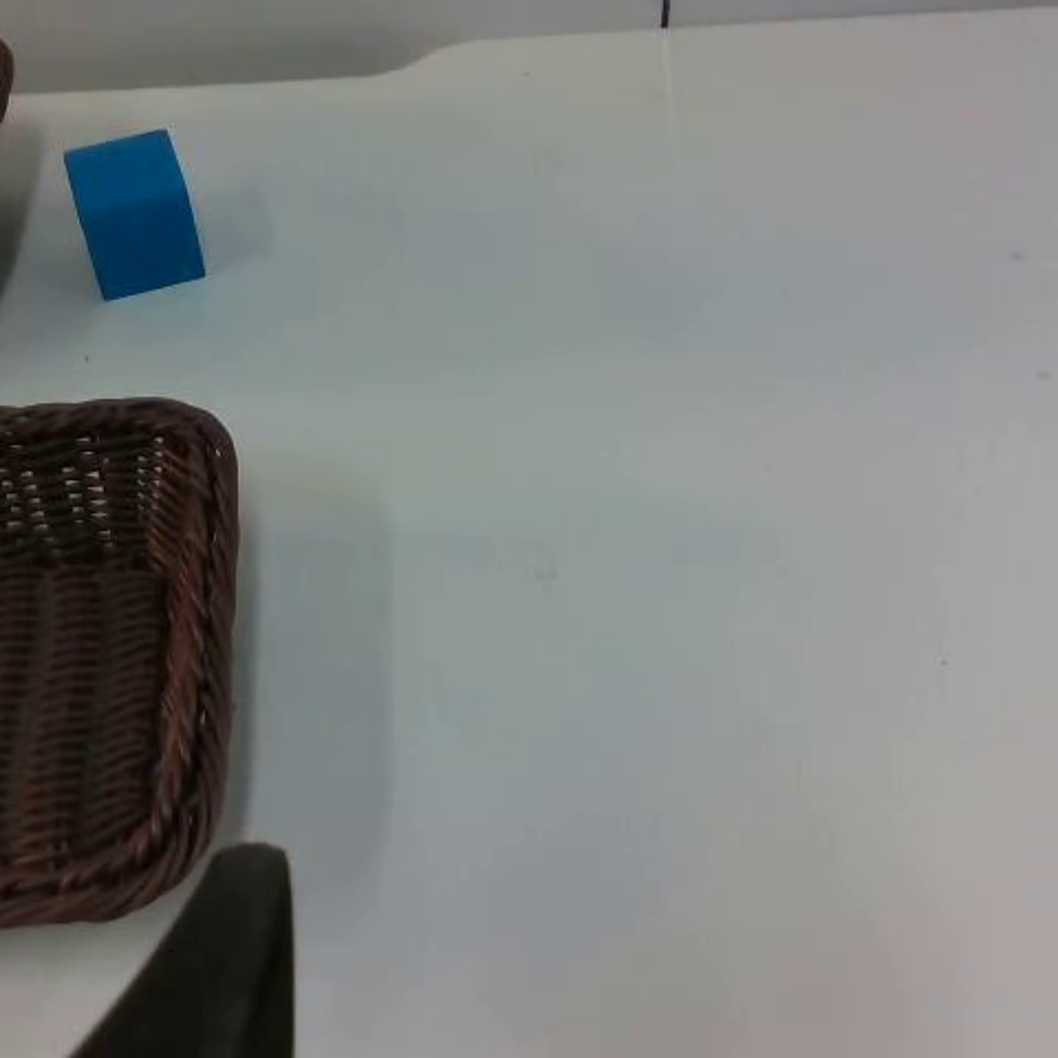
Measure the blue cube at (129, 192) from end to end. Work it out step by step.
Physical size ≈ 6.6 cm
Edges: (117, 140), (153, 288)
Size in pixels = sqrt((153 - 117)^2 + (288 - 140)^2) = 152 px
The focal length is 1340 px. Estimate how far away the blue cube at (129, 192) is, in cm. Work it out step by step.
Depth = focal length * physical size / size in pixels = 1340 * 6.6 / 152 = 58.2 cm
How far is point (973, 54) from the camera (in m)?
0.677
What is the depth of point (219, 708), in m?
0.402
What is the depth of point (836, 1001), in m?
0.384
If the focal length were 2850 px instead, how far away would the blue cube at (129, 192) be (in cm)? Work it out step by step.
Depth = focal length * physical size / size in pixels = 2850 * 6.6 / 152 = 123.8 cm
